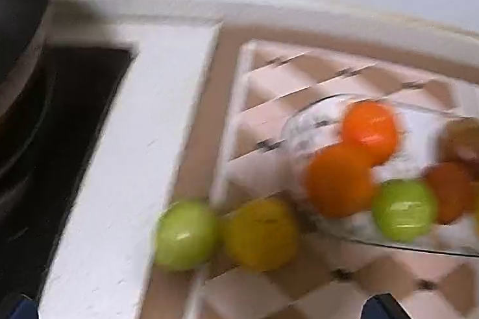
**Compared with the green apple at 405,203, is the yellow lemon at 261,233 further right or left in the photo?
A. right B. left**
B

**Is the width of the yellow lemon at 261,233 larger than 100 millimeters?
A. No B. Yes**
A

